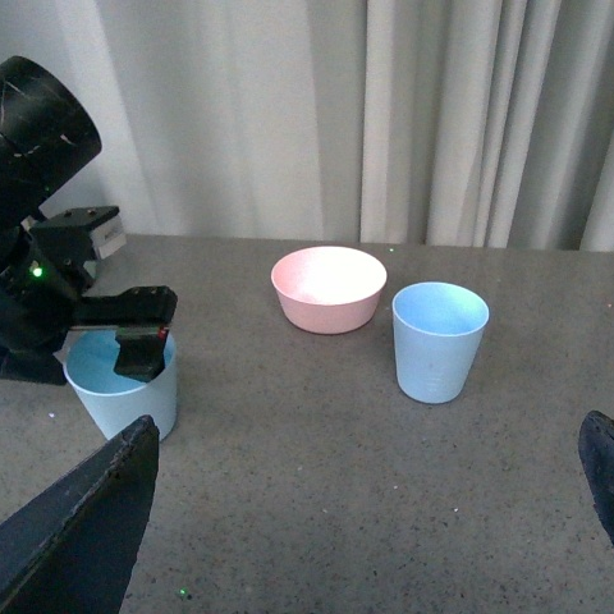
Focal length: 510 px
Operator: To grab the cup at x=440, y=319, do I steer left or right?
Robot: Right.
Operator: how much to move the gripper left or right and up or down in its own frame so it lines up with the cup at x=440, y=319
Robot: Right 9.5 cm, down 16.4 cm.
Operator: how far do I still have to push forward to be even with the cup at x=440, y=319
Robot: Approximately 31.8 cm.
